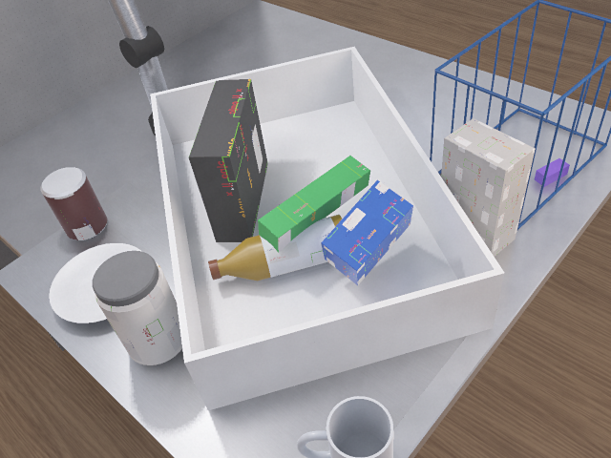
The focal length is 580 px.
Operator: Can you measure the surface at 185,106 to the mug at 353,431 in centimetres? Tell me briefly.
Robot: Close to 69.4 cm.
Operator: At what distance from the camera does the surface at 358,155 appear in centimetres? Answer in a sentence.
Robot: I'd say 108.4 cm.
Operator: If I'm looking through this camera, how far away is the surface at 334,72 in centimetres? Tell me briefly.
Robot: Looks like 114.7 cm.
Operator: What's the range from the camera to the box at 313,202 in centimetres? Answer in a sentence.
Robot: The box at 313,202 sits about 86.8 cm away.
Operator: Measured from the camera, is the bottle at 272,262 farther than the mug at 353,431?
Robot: yes
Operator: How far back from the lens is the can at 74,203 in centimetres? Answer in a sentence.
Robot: The can at 74,203 sits about 95.0 cm away.
